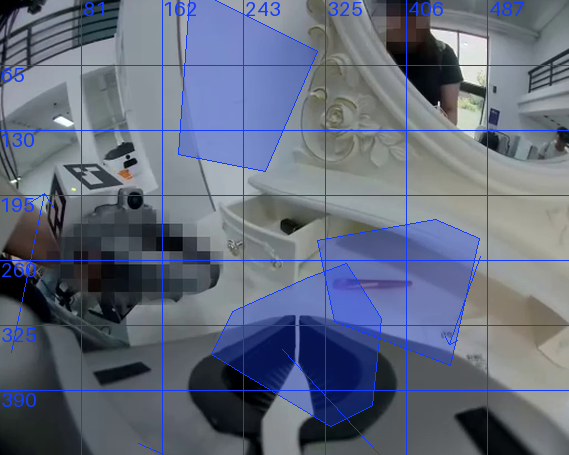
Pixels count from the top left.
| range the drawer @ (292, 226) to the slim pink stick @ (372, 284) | 0.155 m |
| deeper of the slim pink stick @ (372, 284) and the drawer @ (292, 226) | the drawer |
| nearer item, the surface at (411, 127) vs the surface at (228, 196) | the surface at (411, 127) |
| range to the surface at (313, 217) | 0.263 m |
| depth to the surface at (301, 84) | 0.292 m |
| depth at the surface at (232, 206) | 0.276 m |
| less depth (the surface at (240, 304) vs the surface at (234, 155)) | the surface at (240, 304) |
